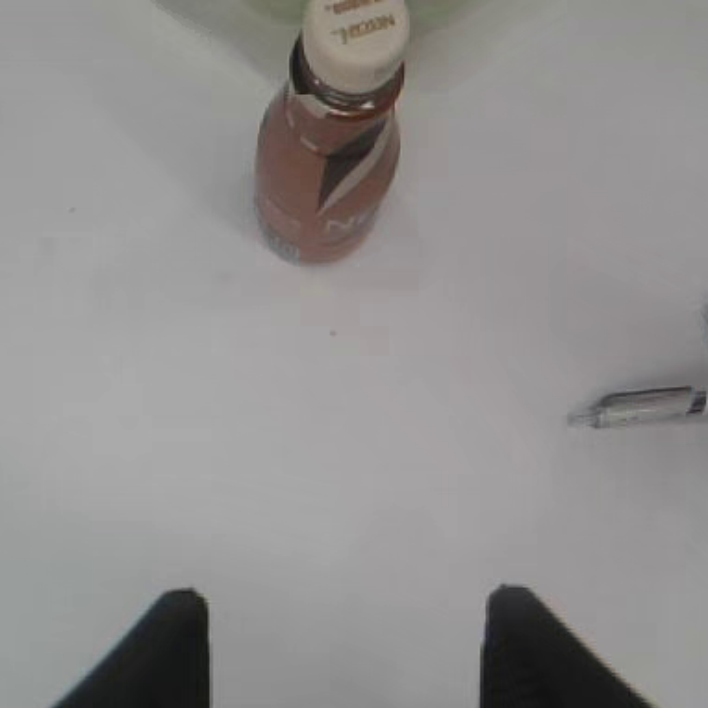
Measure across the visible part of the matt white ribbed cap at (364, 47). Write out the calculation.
Actual size: about 3.0 cm
Edges: (304, 47), (404, 47)
Apparent size = 404 - 304 = 100 px
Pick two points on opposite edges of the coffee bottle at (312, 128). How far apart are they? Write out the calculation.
Actual size: about 5.1 cm
Edges: (262, 124), (397, 135)
Apparent size = sqrt((397 - 262)^2 + (135 - 124)^2) = 135 px
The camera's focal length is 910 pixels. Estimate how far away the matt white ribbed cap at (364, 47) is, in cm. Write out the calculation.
Distance from the camera = focal length * actual size / apparent size = 910 * 3.0 / 100 = 27.3 cm
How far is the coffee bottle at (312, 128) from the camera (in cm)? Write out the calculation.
Distance from the camera = focal length * actual size / apparent size = 910 * 5.1 / 135 = 34.4 cm
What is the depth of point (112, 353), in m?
0.417
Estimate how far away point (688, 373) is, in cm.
44.4
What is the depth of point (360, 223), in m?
0.380
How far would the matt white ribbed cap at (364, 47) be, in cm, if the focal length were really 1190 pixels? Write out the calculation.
Distance from the camera = focal length * actual size / apparent size = 1190 * 3.0 / 100 = 35.7 cm
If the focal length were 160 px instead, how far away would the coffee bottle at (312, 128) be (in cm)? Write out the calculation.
Distance from the camera = focal length * actual size / apparent size = 160 * 5.1 / 135 = 6.0 cm
